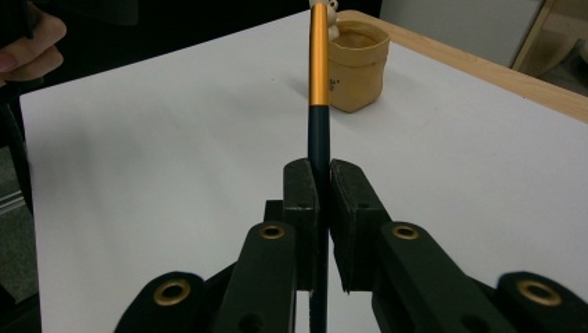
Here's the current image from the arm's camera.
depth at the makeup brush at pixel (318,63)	8.8cm.
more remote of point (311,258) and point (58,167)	Point (58,167).
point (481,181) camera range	26.6cm.
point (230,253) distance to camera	22.9cm.
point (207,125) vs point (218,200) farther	Point (207,125).
